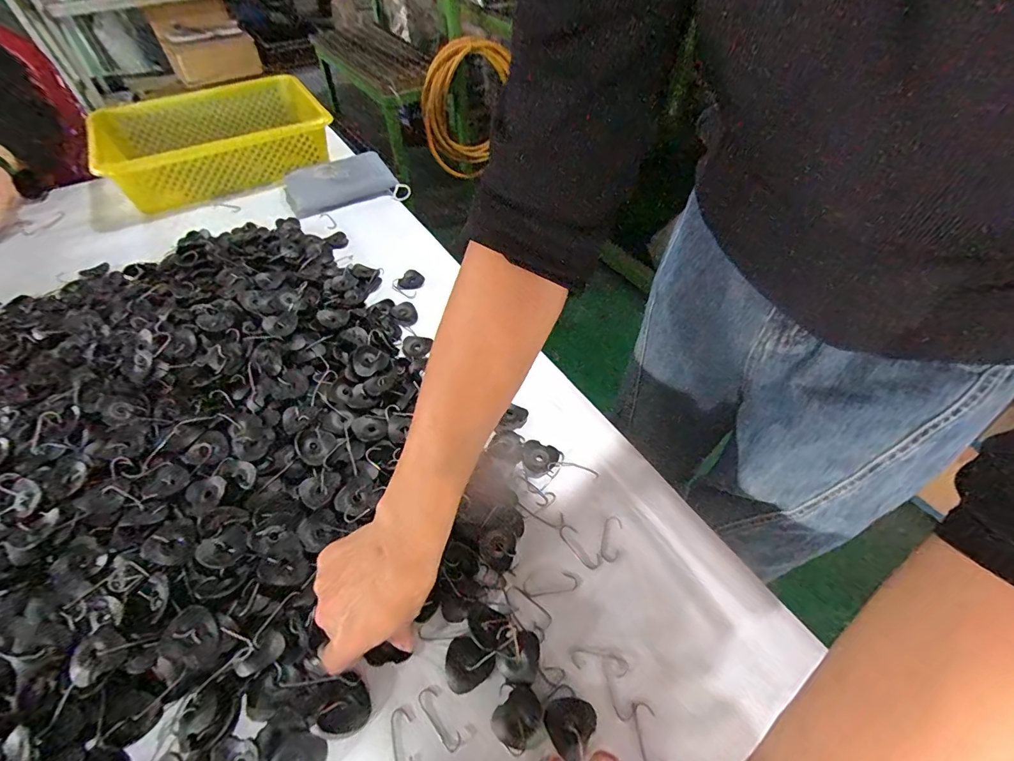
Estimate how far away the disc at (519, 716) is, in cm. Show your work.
Edges: (537, 697), (500, 742)
True span ~ 4.1 cm
Span in pixels = sqrt((537 - 500)**2 + (742 - 697)**2) = 58 px
Focal length ~ 450 px
Distance = focal length * true span / span in pixels = 450 * 4.1 / 58 = 31.8 cm
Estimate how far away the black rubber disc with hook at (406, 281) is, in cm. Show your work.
Edges: (418, 271), (400, 293)
True span ~ 3.9 cm
Span in pixels = sqrt((418 - 400)**2 + (293 - 271)**2) = 28 px
Distance = focal length * true span / span in pixels = 450 * 3.9 / 28 = 62.7 cm
